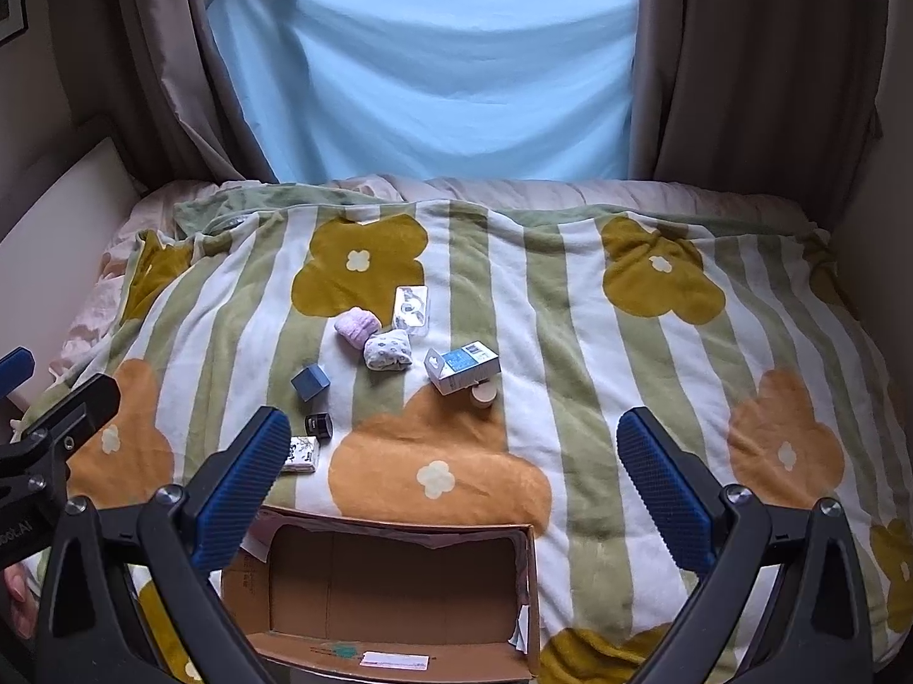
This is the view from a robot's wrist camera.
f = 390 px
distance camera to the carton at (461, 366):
48.5 cm
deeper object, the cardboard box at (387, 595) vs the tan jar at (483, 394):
The tan jar
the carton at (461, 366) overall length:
9.4 cm
